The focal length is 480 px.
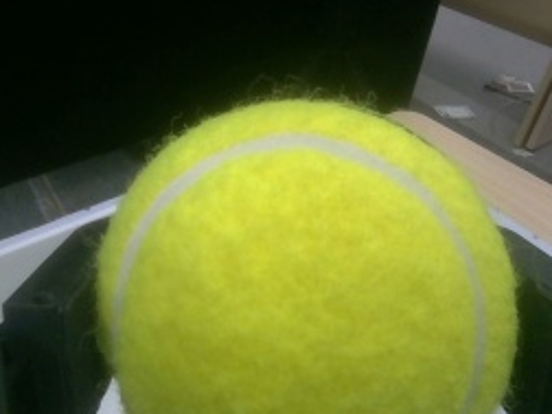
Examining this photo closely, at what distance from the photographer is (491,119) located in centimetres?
177.4

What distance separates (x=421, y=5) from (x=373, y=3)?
0.404 ft

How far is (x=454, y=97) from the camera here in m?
1.895

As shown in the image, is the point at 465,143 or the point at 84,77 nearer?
the point at 465,143

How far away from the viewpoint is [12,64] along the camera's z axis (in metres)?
0.974

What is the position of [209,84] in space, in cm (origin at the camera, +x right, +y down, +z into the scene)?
(-18.3, -33.2, 128.7)

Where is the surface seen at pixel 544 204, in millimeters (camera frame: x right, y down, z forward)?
(221, -2, 406)

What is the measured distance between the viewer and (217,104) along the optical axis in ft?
4.425

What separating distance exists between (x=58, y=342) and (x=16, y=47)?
3.566 feet

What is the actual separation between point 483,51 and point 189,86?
1.566 m

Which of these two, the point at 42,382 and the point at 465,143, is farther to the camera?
the point at 465,143

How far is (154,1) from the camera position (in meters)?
1.056

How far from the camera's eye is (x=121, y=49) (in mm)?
1086

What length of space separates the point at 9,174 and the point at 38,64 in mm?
298

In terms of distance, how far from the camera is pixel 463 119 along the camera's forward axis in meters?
1.771

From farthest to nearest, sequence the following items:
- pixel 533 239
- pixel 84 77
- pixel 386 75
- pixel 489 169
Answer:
pixel 386 75 → pixel 84 77 → pixel 489 169 → pixel 533 239

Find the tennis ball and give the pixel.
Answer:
(307, 288)

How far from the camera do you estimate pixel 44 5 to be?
93.9 cm
